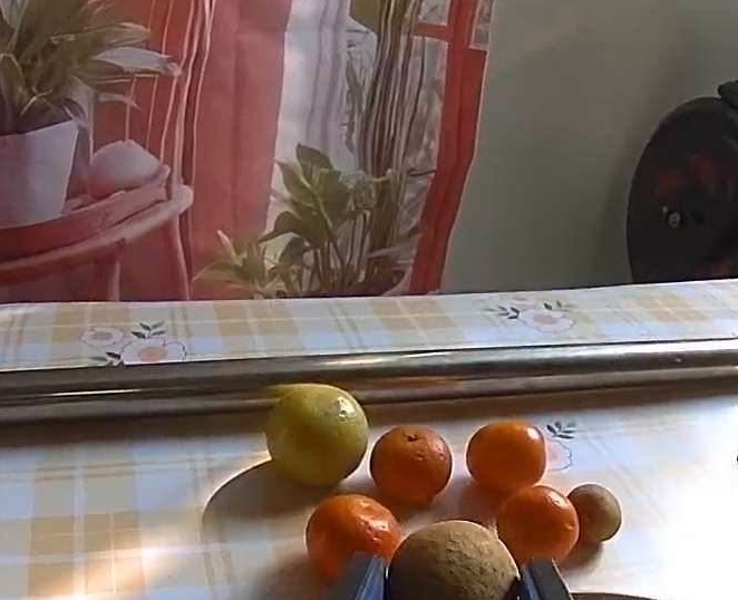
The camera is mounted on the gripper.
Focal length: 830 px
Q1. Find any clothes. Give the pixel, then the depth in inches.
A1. clothes not visible

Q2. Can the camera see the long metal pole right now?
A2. yes

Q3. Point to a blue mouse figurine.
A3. no blue mouse figurine in this image

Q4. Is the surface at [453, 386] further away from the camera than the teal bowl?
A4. no teal bowl visible

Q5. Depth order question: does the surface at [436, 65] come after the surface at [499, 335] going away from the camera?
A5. yes

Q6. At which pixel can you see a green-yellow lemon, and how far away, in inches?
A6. [316, 434], 14.5 inches

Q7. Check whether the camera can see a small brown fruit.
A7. yes

